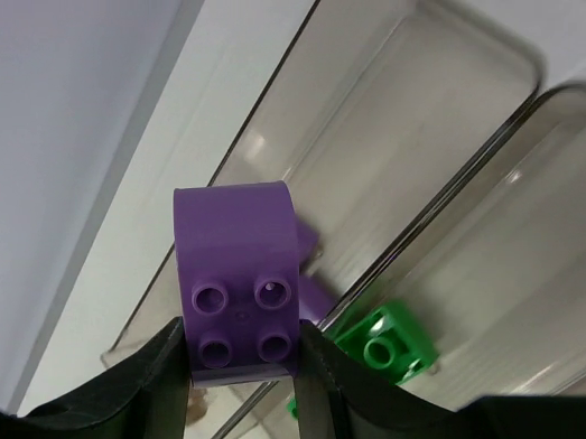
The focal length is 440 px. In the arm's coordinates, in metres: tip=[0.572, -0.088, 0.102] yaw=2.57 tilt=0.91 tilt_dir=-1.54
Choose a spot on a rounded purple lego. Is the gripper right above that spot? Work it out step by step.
Rounded purple lego: at (232, 263)
Spot straight below the gripper: (348, 288)
Offset right in the image ≈ 0.017 m (as if seen from straight overhead; perspective puts the point's pixel left of the landing spot)
Offset up in the image ≈ 0.026 m
Image right, in the arm's axes = (cos(yaw), sin(yaw)) = (cos(2.57), sin(2.57)) = (-0.841, 0.541)
Image up, in the arm's axes = (-sin(yaw), cos(yaw)) = (-0.541, -0.841)
Move = offset right × image right + offset up × image up = 0.017 × (-0.841, 0.541) + 0.026 × (-0.541, -0.841) = (-0.028, -0.013) m
Goal = tip + move = (0.572, -0.088) + (-0.028, -0.013) = (0.544, -0.101) m
Distance to move = √((-0.028)² + (-0.013)²) = 0.031 m
Lined up (within 0.02 m)? 0.031 ≥ 0.02, so no
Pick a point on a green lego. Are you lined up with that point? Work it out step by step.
Green lego: at (388, 345)
Spot straight below the gripper: (348, 288)
Offset right in the image ≈ 0.027 m
Offset up in the image ≈ -0.018 m
Image right, in the arm's axes = (cos(yaw), sin(yaw)) = (cos(2.57), sin(2.57)) = (-0.841, 0.541)
Image up, in the arm's axes = (-sin(yaw), cos(yaw)) = (-0.541, -0.841)
Move = offset right × image right + offset up × image up = 0.027 × (-0.841, 0.541) + (-0.018) × (-0.541, -0.841) = (-0.013, 0.030) m
Goal = tip + move = (0.572, -0.088) + (-0.013, 0.030) = (0.559, -0.058) m
Distance to move = √((-0.013)² + 0.030²) = 0.033 m
Lined up (within 0.02 m)? 0.033 ≥ 0.02, so no
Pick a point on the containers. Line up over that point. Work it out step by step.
Containers: at (414, 101)
Spot straight below the gripper: (348, 288)
Offset right in the image ≈ 0.027 m
Offset up in the image ≈ 0.086 m
Image right, in the arm's axes = (cos(yaw), sin(yaw)) = (cos(2.57), sin(2.57)) = (-0.841, 0.541)
Image up, in the arm's axes = (-sin(yaw), cos(yaw)) = (-0.541, -0.841)
Move = offset right × image right + offset up × image up = 0.027 × (-0.841, 0.541) + 0.086 × (-0.541, -0.841) = (-0.069, -0.058) m
Goal = tip + move = (0.572, -0.088) + (-0.069, -0.058) = (0.503, -0.146) m
Distance to move = √((-0.069)² + (-0.058)²) = 0.090 m
Already lined up (within 0.02 m)? 0.090 ≥ 0.02, so no
